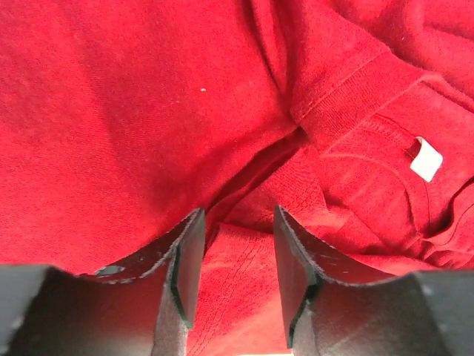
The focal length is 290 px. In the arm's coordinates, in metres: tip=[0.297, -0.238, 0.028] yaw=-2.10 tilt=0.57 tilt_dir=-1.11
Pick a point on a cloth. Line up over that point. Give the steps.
Cloth: pixel (147, 111)
Going straight down, the gripper lands at: (235, 211)
Gap right in the picture ≈ -0.038 m
Gap up in the picture ≈ 0.053 m
Picture right, in the arm's axes = (cos(yaw), sin(yaw)) = (cos(-2.10), sin(-2.10)) = (-0.505, -0.863)
Picture up, in the arm's axes = (-sin(yaw), cos(yaw)) = (0.863, -0.505)
Move = gap right × picture right + gap up × picture up = -0.038 × (-0.505, -0.863) + 0.053 × (0.863, -0.505) = (0.065, 0.006) m
Goal = tip + move = (0.297, -0.238) + (0.065, 0.006) = (0.362, -0.232) m
Length of the move = √(0.065² + 0.006²) = 0.065 m
Lined up to begin with (within 0.02 m)? 0.065 ≥ 0.02, so no
